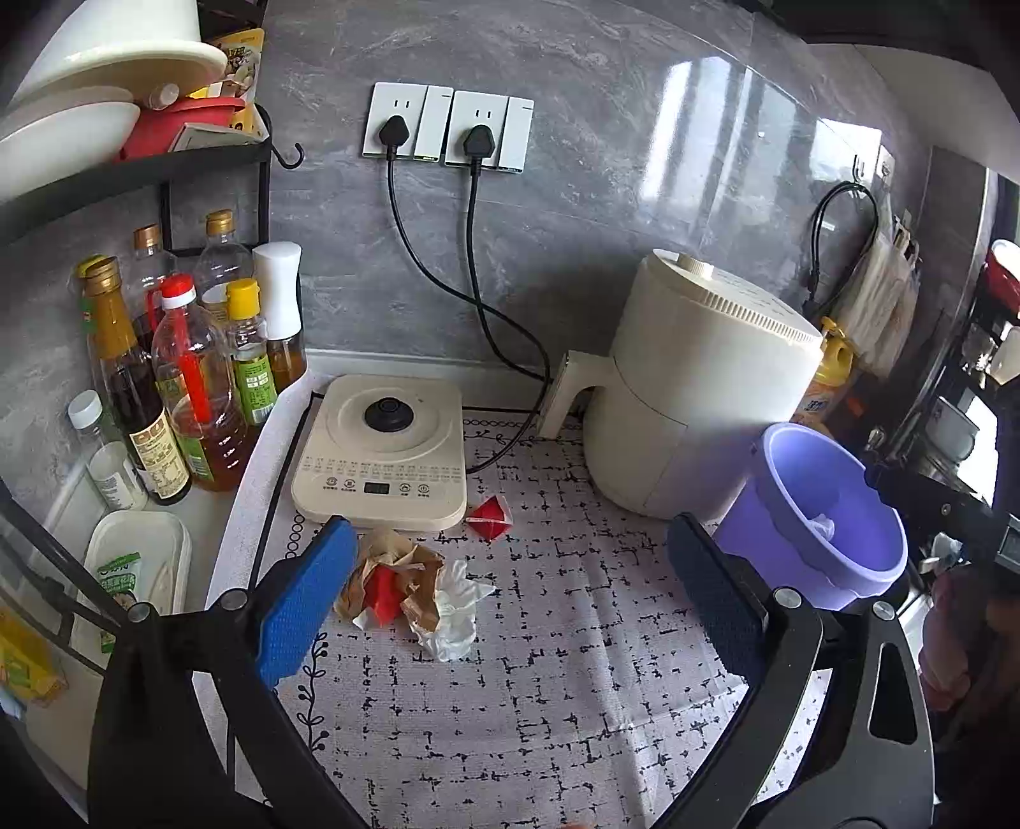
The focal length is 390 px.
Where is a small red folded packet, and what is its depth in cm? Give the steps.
Position in the image: (488, 515)
Opposite edges: (480, 504), (504, 534)
Size in the image = √((504 - 480)² + (534 - 504)²) = 38 px
Real size ≈ 3.8 cm
Distance from the camera = focal length × real size / size in the image = 390 × 3.8 / 38 = 39.0 cm
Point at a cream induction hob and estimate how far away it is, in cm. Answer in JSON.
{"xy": [383, 453], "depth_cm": 38.6}
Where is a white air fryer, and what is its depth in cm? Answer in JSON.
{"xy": [695, 396], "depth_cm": 31.8}
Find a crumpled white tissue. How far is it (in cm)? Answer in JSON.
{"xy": [454, 609], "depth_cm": 28.1}
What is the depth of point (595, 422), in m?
0.439
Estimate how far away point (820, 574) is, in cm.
19.5
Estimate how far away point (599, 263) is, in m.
0.457
